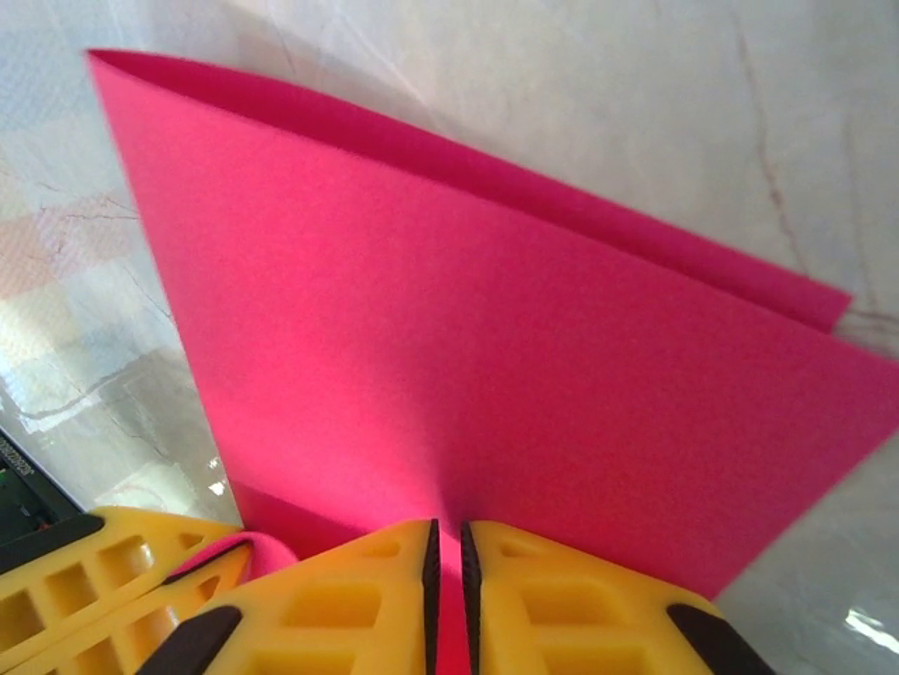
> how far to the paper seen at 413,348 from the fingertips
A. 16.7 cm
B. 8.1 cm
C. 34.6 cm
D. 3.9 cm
D. 3.9 cm
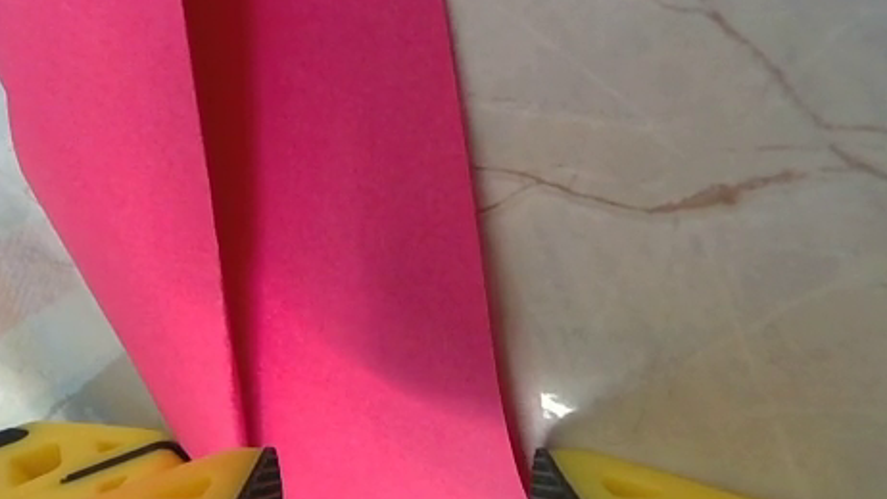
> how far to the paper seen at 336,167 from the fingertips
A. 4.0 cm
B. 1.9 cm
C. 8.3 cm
A. 4.0 cm
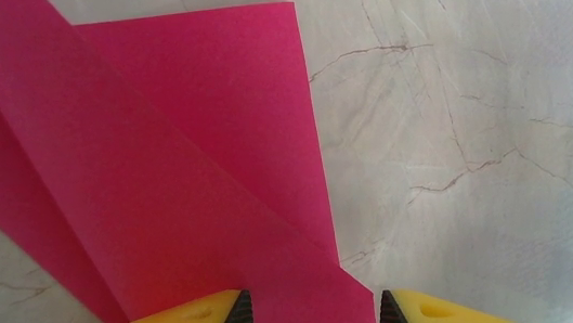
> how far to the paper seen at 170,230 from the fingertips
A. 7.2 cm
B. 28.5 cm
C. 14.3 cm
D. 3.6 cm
D. 3.6 cm
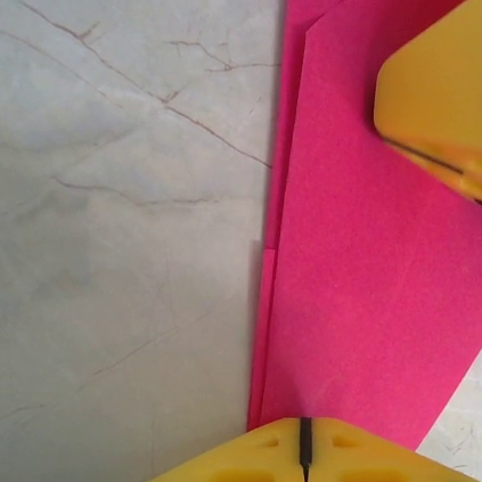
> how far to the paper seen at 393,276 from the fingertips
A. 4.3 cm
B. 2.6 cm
A. 4.3 cm
